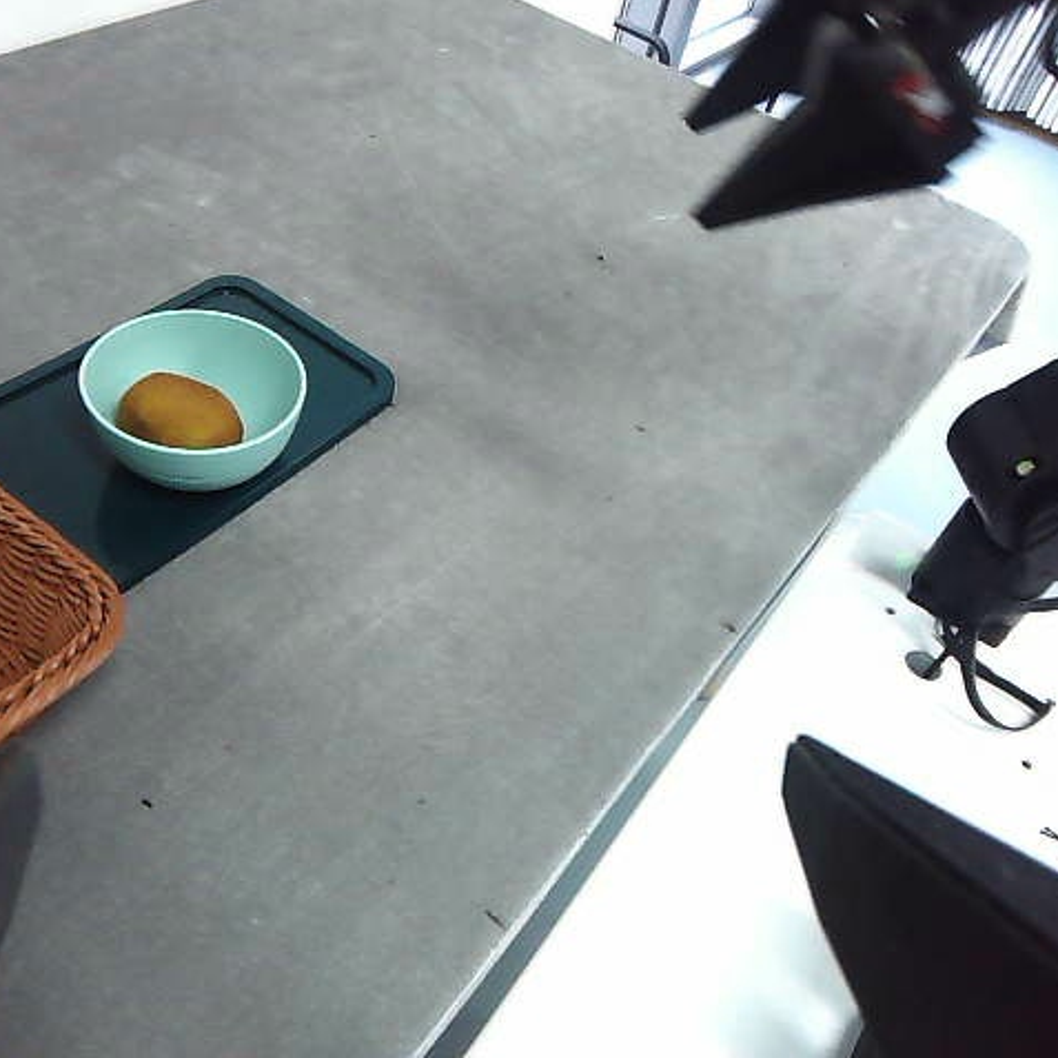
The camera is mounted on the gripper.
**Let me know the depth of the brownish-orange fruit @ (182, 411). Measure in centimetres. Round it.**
54 cm

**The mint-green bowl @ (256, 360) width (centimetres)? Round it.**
12 cm

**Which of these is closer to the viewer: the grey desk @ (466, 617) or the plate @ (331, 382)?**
the grey desk

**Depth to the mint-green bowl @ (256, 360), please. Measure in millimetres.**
596 mm

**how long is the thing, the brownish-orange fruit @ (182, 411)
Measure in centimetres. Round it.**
7 cm

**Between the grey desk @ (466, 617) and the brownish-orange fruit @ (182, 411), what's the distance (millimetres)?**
189 mm

